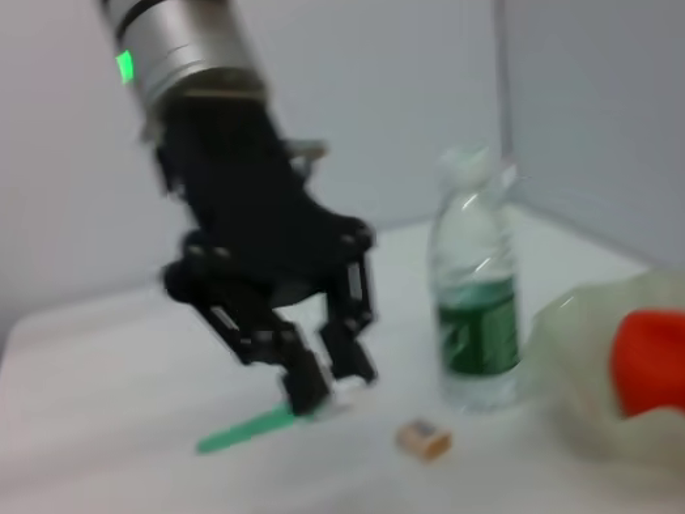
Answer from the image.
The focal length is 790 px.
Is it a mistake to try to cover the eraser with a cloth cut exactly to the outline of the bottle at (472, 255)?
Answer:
No.
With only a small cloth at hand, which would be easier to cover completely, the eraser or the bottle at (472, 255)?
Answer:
The eraser.
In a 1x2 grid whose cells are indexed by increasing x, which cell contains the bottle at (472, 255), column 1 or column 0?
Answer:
Column 1.
